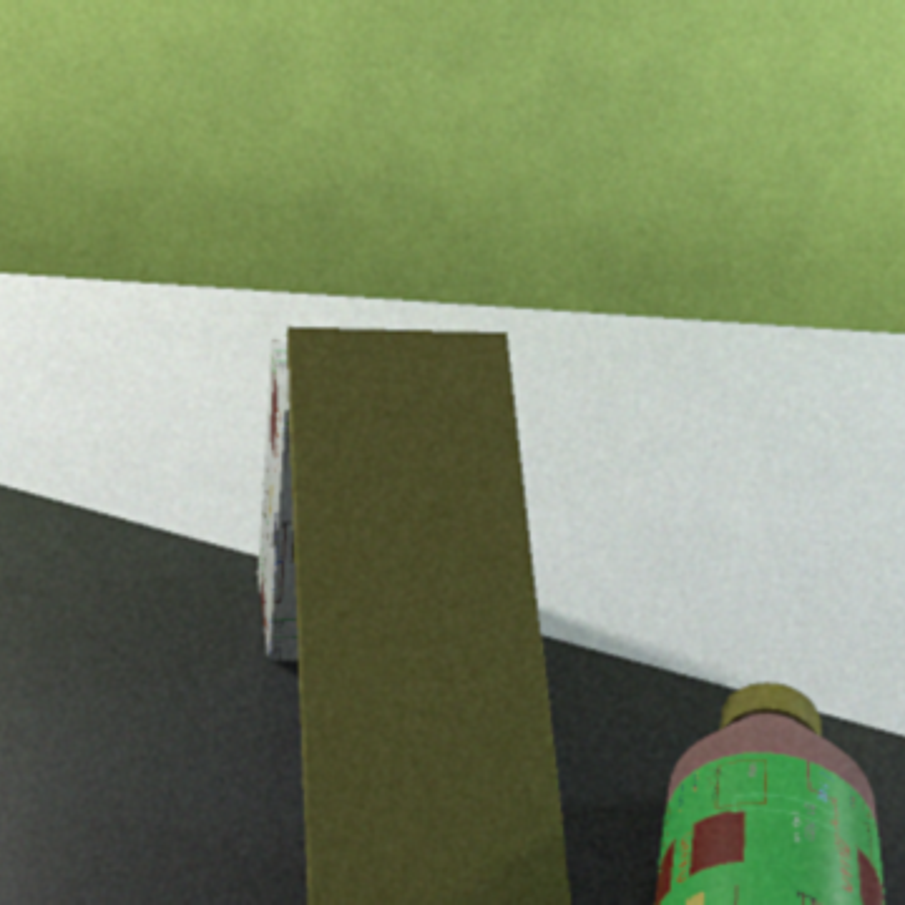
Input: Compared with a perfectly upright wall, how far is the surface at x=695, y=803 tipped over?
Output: approx. 34°
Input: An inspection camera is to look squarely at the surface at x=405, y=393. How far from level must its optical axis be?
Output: approx. 51°
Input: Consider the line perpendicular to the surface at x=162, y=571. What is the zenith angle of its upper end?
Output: approx. 0°
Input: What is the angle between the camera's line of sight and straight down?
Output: approx. 62°
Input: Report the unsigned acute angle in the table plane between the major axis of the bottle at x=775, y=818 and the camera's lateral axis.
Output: approx. 77°
